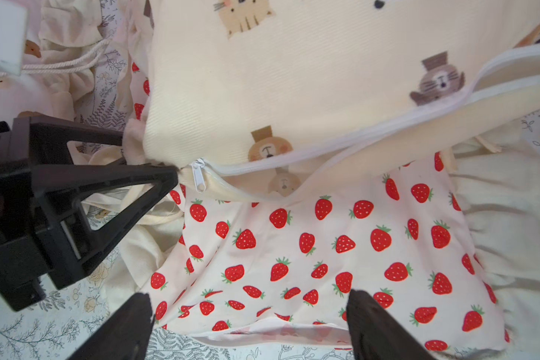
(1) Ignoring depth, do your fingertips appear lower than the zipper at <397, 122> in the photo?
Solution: yes
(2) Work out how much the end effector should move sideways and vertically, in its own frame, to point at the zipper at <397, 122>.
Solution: right 7.9 centimeters, up 4.9 centimeters
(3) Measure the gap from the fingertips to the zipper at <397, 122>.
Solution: 11.5 centimeters
